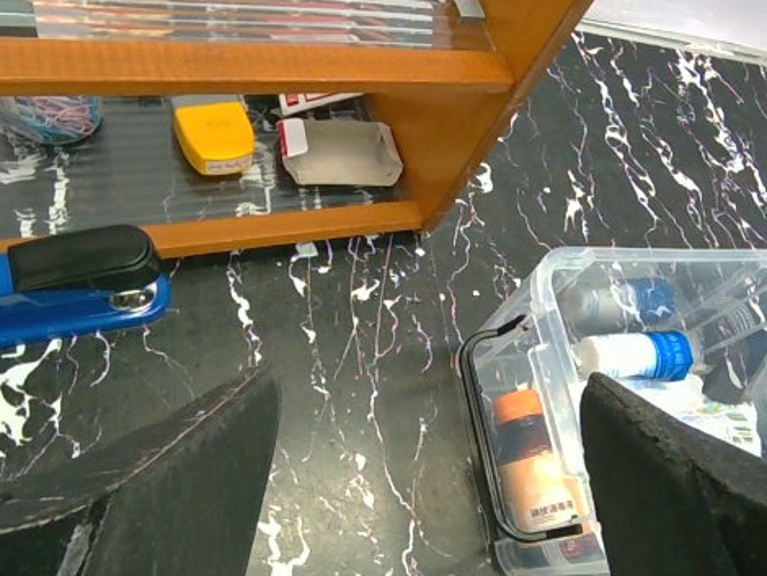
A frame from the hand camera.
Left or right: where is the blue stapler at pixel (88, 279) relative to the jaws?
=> Confirmed: left.
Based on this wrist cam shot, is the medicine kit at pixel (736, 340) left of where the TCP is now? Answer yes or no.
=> No
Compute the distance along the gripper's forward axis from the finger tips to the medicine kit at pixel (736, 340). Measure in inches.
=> 7.6 in forward.
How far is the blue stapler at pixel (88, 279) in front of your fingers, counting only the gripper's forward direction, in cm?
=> Around 12.7 cm forward.
